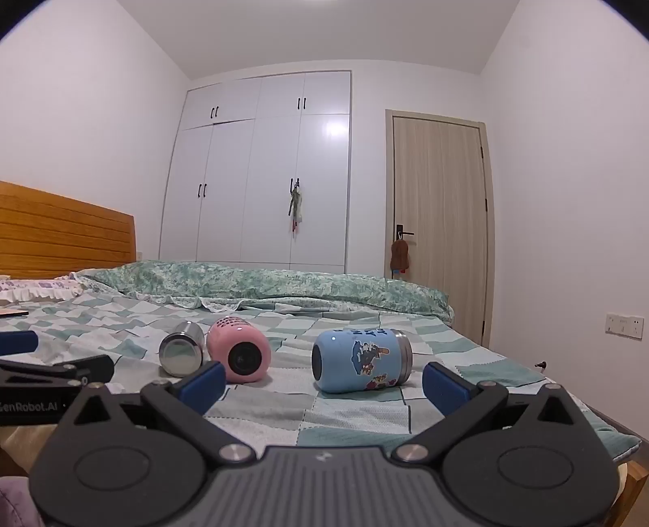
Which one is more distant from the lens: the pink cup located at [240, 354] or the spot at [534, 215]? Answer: The spot at [534, 215] is the more distant one.
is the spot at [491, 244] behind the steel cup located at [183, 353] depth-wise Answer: Yep
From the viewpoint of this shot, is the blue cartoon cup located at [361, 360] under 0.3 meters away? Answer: Nope
